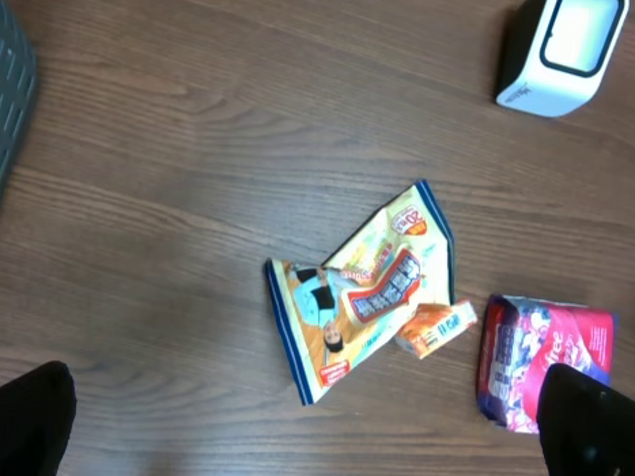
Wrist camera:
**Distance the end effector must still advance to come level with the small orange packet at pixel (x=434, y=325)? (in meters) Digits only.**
0.274

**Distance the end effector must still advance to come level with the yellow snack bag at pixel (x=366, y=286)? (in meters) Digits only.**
0.299

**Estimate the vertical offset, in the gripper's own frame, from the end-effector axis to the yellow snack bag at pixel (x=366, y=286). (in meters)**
down by 0.168

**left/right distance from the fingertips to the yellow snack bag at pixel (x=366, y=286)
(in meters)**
right by 0.065

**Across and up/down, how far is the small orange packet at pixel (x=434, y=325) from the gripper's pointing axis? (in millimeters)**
right by 130; down by 197

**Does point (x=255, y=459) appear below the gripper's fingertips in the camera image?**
yes

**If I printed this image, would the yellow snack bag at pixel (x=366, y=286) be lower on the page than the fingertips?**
no

